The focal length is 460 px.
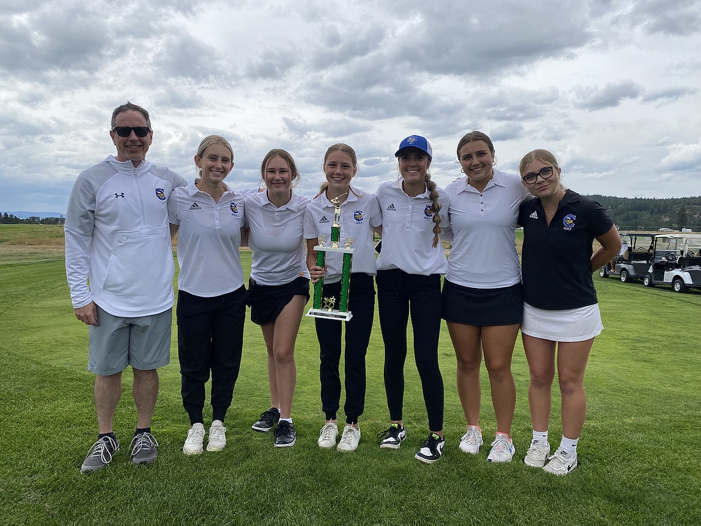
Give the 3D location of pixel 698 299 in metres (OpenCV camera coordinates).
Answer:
(10.02, 1.05, 13.15)

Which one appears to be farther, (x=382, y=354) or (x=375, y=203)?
(x=382, y=354)

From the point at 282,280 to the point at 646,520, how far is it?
2652mm

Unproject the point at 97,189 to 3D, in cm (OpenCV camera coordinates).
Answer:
(-163, -47, 294)

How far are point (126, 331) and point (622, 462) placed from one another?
3475 mm

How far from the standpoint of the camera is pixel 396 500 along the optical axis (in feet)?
8.63

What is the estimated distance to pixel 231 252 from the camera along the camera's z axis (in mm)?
3335

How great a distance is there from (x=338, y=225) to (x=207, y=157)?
1046 millimetres

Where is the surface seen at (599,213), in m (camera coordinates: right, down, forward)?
(1.54, -0.31, 2.83)

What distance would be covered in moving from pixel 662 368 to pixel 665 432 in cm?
266

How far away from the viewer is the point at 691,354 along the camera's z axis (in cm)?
657

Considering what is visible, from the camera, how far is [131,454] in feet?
10.1

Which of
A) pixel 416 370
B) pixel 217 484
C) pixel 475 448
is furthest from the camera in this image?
pixel 416 370

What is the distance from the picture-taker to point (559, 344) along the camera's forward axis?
3.00m

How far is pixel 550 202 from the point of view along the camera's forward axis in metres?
2.98

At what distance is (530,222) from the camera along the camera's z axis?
3.02 metres

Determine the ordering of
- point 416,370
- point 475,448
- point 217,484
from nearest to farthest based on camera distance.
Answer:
point 217,484 → point 475,448 → point 416,370

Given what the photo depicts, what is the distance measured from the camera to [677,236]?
17959 mm

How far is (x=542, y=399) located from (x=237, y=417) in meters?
2.44

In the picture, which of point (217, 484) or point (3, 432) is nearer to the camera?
point (217, 484)

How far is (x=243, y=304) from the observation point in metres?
3.41

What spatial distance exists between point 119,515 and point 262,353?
11.9 feet

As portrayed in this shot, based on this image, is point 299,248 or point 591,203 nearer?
point 591,203
